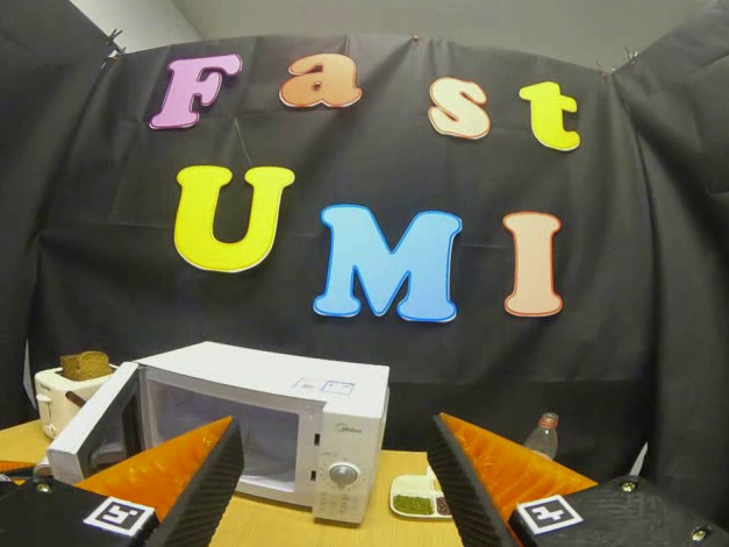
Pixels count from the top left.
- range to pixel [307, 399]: 18.6 inches
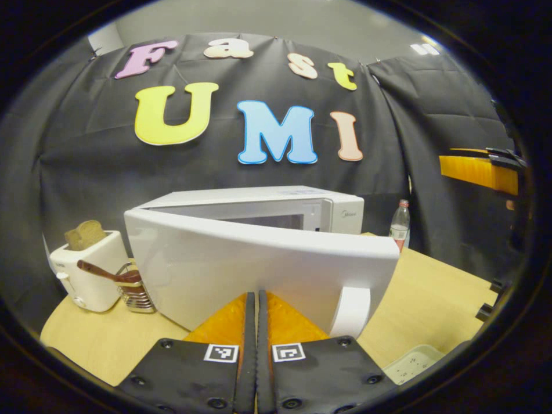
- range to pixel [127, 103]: 18.1 inches
